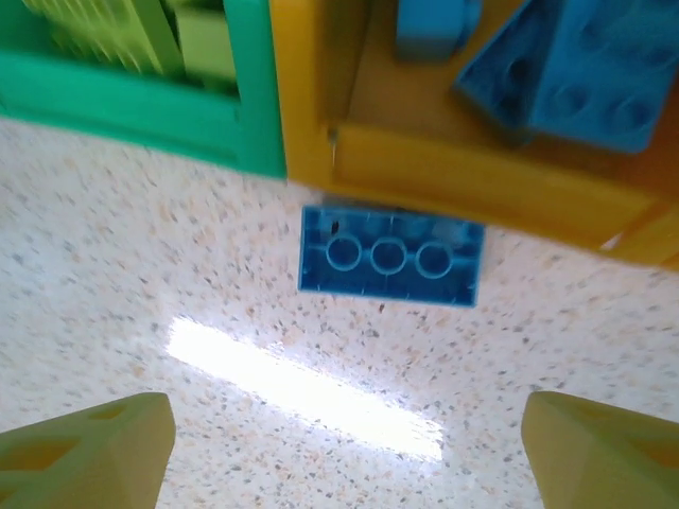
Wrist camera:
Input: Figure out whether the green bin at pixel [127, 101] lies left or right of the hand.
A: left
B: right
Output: A
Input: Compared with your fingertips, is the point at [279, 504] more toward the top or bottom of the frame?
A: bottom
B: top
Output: A
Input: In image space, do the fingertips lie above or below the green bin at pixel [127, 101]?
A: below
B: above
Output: A
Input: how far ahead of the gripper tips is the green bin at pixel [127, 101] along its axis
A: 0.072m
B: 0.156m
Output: A
